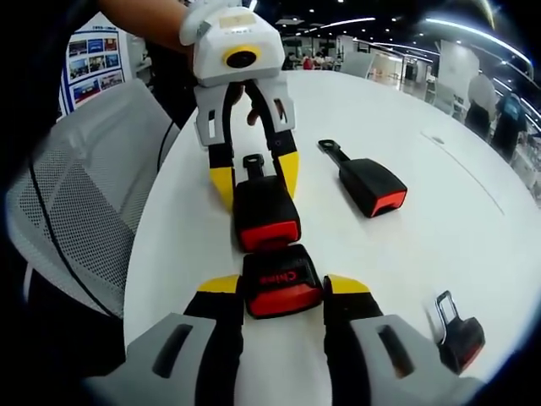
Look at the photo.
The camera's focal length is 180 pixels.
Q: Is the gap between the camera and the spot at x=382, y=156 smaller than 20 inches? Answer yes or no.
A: yes
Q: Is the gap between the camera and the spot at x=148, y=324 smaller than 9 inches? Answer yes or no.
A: yes
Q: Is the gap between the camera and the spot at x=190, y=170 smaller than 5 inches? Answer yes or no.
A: no
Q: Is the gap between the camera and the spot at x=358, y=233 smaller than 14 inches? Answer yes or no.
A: yes
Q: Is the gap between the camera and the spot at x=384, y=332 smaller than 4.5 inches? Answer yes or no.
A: yes
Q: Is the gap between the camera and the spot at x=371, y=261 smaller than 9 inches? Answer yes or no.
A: yes
